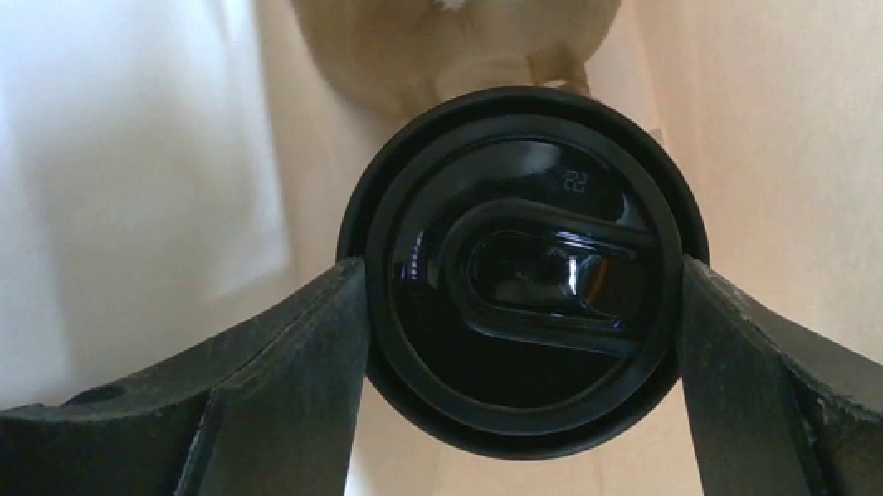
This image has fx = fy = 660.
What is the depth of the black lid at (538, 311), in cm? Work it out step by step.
Physical size ≈ 8.5 cm
Edges: (484, 92), (573, 450)
Size in the image = sqrt((573 - 484)^2 + (450 - 92)^2) = 369 px
Distance = focal length * physical size / size in the image = 660 * 8.5 / 369 = 15.2 cm
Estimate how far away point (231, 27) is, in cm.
22.2
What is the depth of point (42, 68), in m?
0.20
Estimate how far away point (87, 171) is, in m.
0.21
